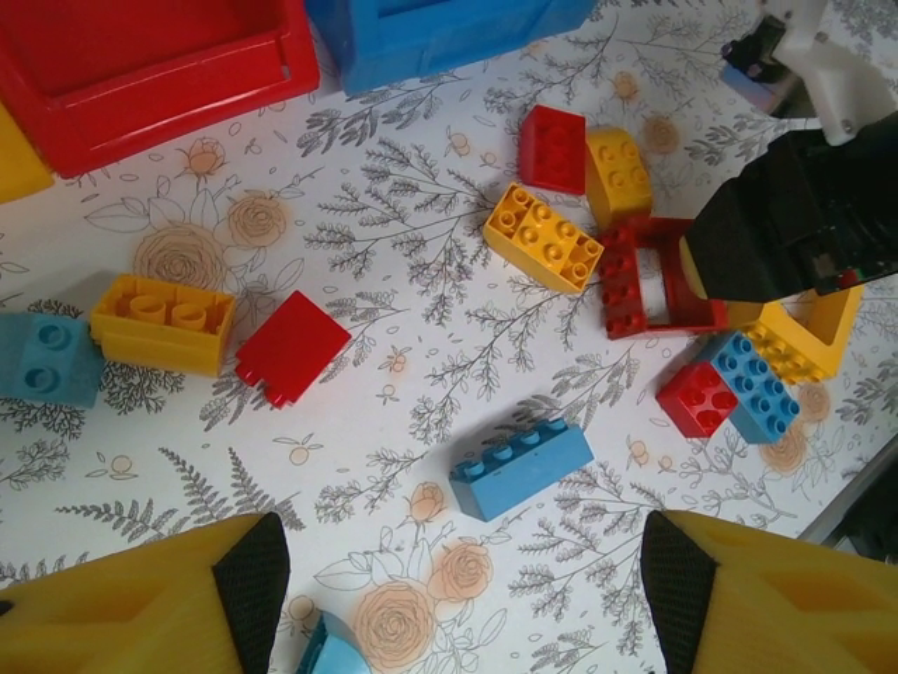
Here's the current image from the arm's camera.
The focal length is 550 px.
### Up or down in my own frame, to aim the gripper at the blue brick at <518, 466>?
Down

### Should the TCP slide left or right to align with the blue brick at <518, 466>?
Right

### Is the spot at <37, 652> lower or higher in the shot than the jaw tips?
Lower

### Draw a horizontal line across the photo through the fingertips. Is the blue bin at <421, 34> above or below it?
Above

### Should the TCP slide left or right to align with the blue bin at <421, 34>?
Left

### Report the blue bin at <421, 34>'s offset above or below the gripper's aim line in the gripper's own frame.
Up 8.8 centimetres

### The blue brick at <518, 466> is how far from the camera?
Roughly 25.3 centimetres

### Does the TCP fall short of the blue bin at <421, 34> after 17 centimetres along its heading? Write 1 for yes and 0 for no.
1

